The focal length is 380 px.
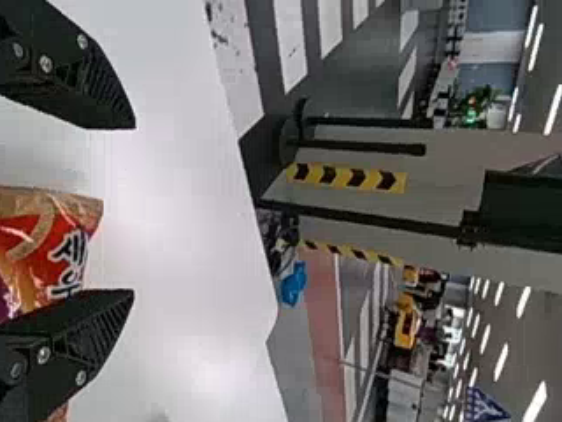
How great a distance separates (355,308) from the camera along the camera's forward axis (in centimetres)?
579.0

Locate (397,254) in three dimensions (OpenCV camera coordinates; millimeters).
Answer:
(794, 295, 2640)

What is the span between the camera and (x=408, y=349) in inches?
377.94

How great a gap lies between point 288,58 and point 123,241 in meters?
2.28

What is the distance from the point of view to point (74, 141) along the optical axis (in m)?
0.33

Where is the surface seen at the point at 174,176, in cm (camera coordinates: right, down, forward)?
(-13.3, -4.3, 46.9)

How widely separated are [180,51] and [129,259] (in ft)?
0.81

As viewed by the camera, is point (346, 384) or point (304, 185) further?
point (346, 384)

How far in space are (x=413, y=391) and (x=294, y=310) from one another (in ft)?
26.63

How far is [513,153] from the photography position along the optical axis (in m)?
2.44

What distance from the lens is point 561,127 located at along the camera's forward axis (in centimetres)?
666.5

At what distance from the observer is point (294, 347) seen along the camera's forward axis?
131.93 inches

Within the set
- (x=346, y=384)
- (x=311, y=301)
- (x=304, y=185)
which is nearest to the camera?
(x=304, y=185)

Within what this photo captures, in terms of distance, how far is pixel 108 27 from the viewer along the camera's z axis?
349 mm

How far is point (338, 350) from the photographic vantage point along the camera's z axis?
508.8 cm

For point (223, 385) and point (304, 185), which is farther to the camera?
point (304, 185)

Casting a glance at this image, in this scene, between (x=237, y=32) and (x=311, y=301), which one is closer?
(x=237, y=32)

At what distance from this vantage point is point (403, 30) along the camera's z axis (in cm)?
603.6

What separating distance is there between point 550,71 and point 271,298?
978.0cm

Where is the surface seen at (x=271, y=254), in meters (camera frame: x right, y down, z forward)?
(-0.067, 0.284, 2.521)

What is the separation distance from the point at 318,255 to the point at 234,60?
2.06 meters

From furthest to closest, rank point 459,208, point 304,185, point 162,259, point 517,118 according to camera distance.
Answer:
point 517,118
point 304,185
point 459,208
point 162,259

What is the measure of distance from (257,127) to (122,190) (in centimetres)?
185.2
